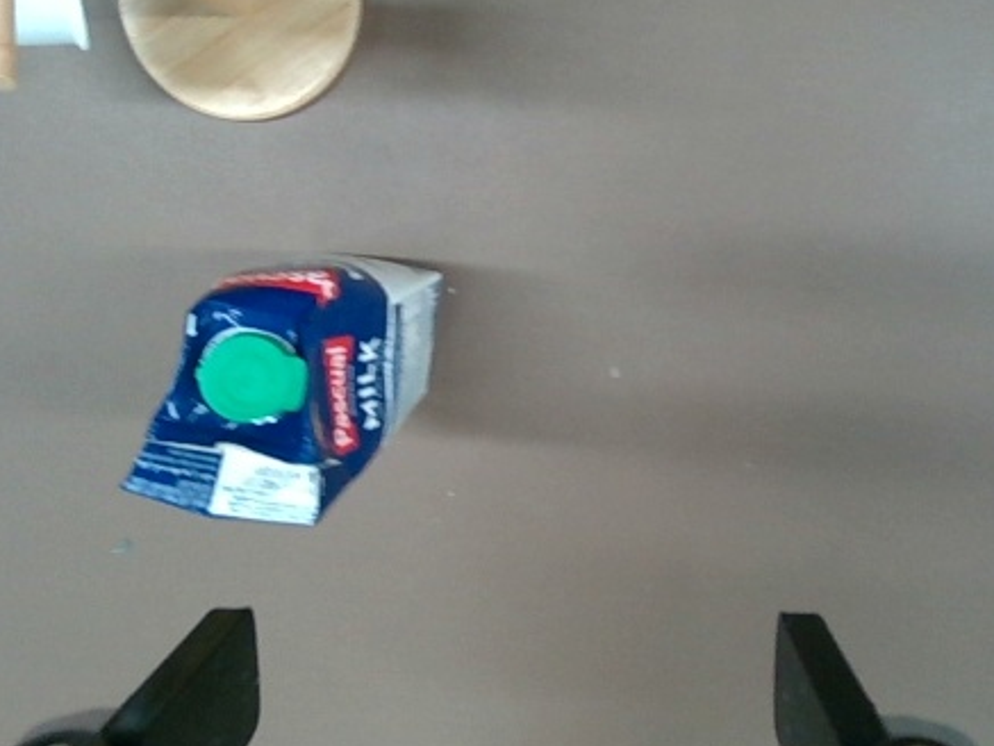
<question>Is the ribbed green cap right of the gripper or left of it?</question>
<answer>Left.</answer>
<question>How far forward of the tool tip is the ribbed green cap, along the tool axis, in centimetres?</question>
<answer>About 14.2 cm.</answer>
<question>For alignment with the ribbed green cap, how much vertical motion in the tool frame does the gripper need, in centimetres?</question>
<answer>Up by 3.6 cm.</answer>
